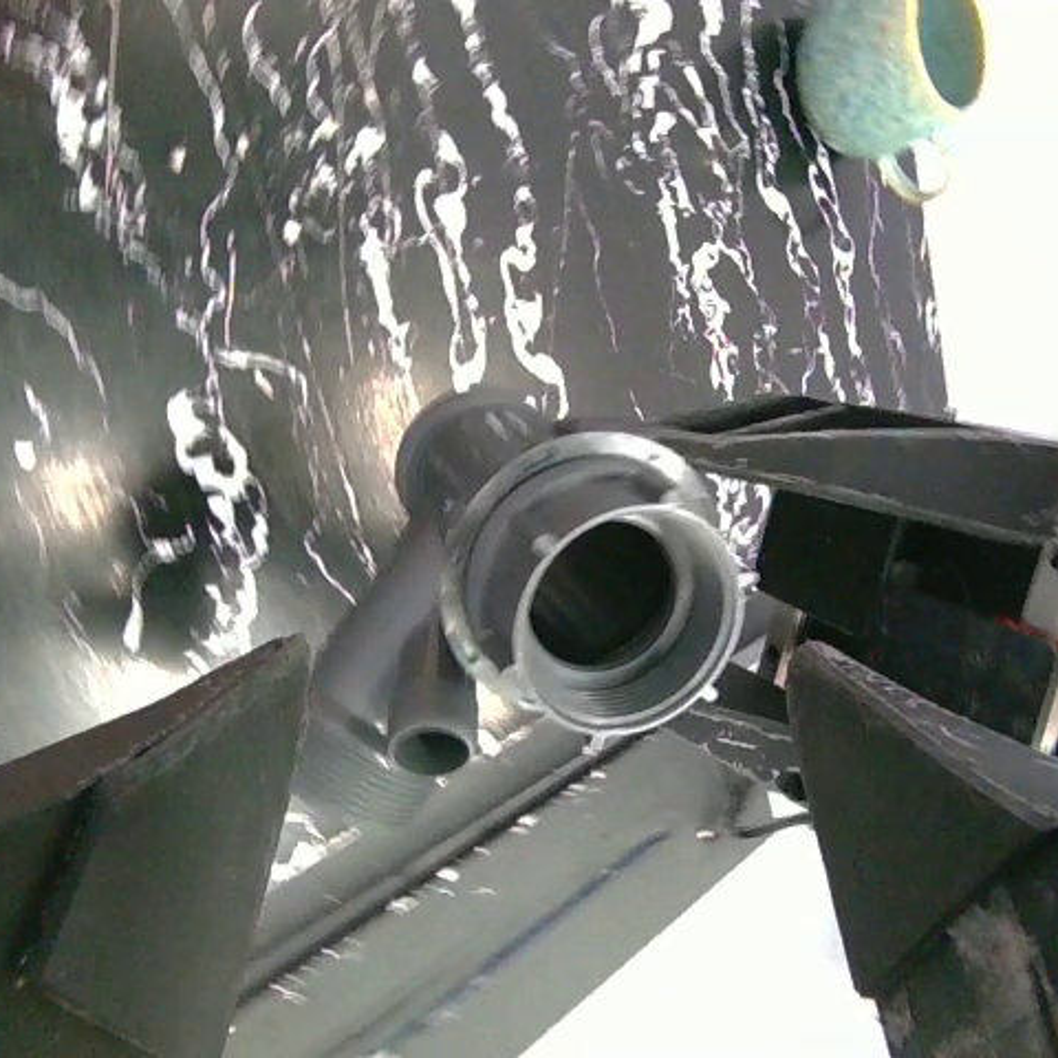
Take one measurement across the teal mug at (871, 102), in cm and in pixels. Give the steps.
Actual span ≈ 10.5 cm
Edge pixels: (803, 102), (973, 102)
Apparent span = 973 - 803 = 170 px
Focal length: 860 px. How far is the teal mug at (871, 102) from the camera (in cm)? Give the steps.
Depth = focal length · actual span / apparent span = 860 · 10.5 / 170 = 53.1 cm
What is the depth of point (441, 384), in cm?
40.2
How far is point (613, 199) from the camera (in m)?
0.462
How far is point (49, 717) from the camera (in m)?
0.308
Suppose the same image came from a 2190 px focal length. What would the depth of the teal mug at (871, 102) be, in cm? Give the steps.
Depth = focal length · actual span / apparent span = 2190 · 10.5 / 170 = 135.3 cm
